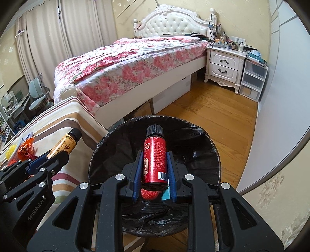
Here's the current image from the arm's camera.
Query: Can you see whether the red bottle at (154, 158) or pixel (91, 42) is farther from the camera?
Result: Pixel (91, 42).
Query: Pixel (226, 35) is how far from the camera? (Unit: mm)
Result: 1156mm.
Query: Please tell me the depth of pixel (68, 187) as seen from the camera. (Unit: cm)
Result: 13.2cm.
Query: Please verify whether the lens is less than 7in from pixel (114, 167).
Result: No.
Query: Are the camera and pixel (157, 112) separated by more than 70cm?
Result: Yes.
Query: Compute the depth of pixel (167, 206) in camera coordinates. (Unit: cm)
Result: 21.4cm.
